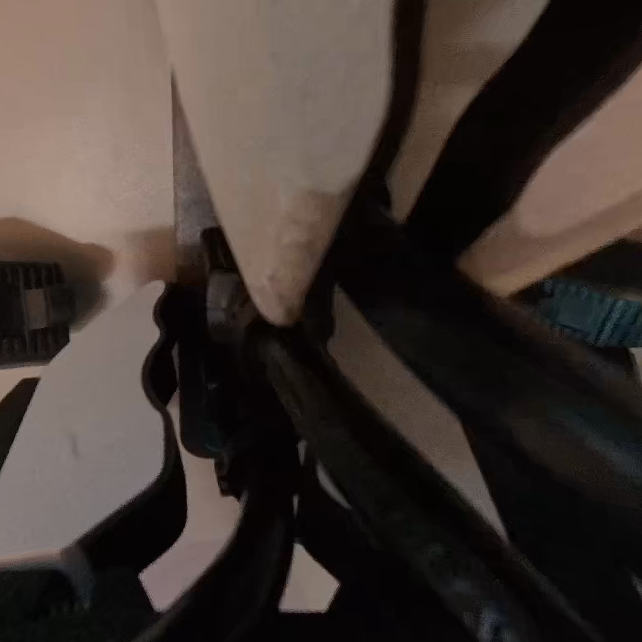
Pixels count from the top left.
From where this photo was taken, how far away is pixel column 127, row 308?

approximately 0.11 meters

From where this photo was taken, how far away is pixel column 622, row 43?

approximately 0.03 meters

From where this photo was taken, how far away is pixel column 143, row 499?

approximately 0.06 meters

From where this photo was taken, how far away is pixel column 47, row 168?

approximately 0.12 meters

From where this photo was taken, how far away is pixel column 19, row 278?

approximately 0.11 meters

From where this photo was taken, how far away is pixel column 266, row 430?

approximately 0.10 meters

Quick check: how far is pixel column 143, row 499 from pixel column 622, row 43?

approximately 0.07 meters

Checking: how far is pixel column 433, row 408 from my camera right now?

approximately 0.09 meters

